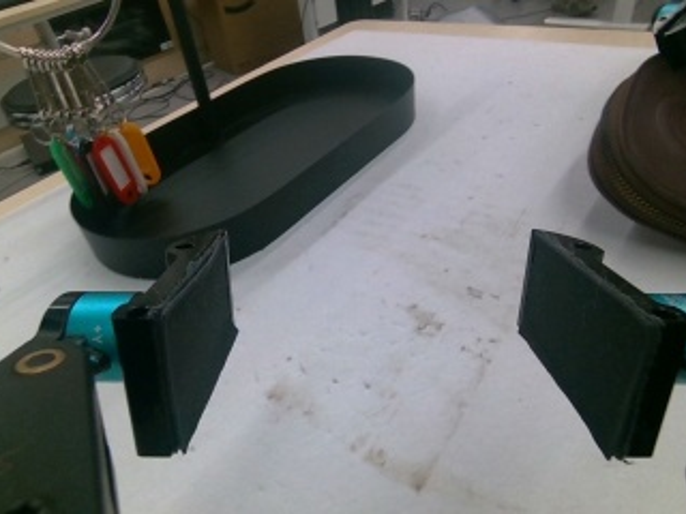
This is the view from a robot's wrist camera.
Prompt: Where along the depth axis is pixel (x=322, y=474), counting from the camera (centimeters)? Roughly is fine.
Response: Roughly 17 cm.

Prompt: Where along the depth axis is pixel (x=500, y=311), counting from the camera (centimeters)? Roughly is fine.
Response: Roughly 22 cm.

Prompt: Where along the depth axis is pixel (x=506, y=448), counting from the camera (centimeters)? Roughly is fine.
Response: Roughly 17 cm.

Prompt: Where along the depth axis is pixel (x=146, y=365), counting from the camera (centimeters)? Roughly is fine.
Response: Roughly 7 cm.

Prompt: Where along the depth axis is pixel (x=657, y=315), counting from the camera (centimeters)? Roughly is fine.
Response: Roughly 7 cm.

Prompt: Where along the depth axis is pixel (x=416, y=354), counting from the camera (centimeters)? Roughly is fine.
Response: Roughly 21 cm.

